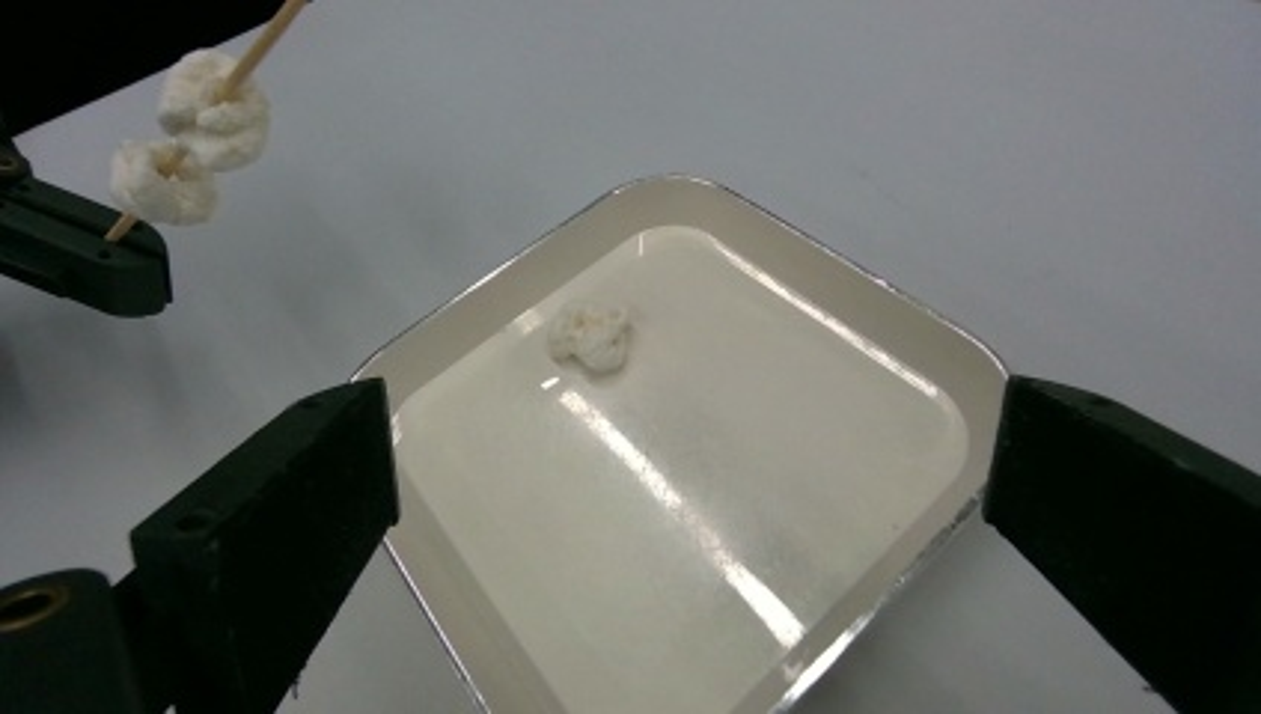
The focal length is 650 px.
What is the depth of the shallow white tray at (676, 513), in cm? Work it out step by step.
Physical size ≈ 15.4 cm
Edge pixels: (438, 626), (915, 301)
Size in pixels = √((915 − 438)² + (626 − 301)²) = 577 px
Depth = focal length × physical size ÷ size in pixels = 650 × 15.4 ÷ 577 = 17.3 cm
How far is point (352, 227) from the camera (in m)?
0.275
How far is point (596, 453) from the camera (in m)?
0.187
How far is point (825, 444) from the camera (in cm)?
17.6
